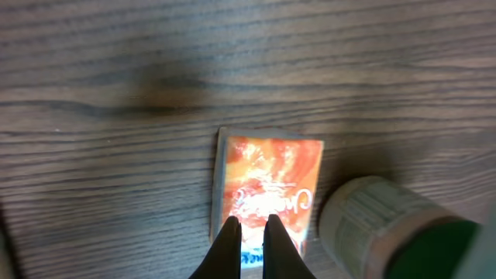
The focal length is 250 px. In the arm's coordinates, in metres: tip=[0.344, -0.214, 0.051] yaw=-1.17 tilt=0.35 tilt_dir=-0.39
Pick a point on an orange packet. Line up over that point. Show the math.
Orange packet: pixel (267, 162)
Where the gripper would land: (231, 195)
Gap right in the picture ≈ 0.018 m
Gap up in the picture ≈ 0.017 m
Picture right, in the arm's axes = (cos(yaw), sin(yaw)) = (cos(-1.17), sin(-1.17)) = (0.390, -0.921)
Picture up, in the arm's axes = (-sin(yaw), cos(yaw)) = (0.921, 0.390)
Move = gap right × picture right + gap up × picture up = 0.018 × (0.390, -0.921) + 0.017 × (0.921, 0.390) = (0.023, -0.010) m
Target = tip + move = (0.344, -0.214) + (0.023, -0.010) = (0.367, -0.224) m
Length of the move = √(0.023² + (-0.010)²) = 0.025 m
Lined up before moving (within 0.02 m)? 0.025 ≥ 0.02, so no
